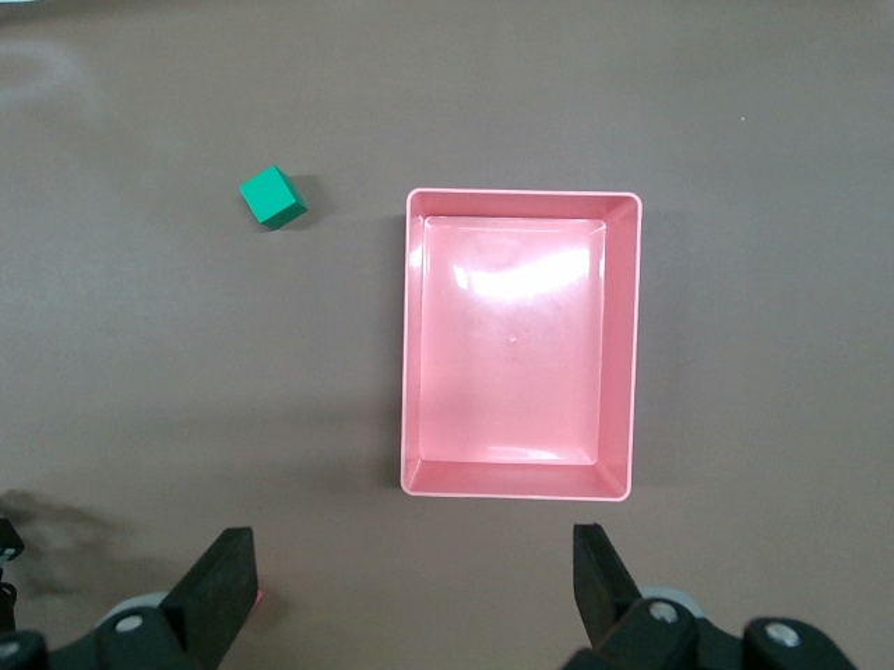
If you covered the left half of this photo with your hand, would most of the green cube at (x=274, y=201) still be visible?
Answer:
No.
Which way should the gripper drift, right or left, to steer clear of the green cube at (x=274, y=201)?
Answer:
Right.
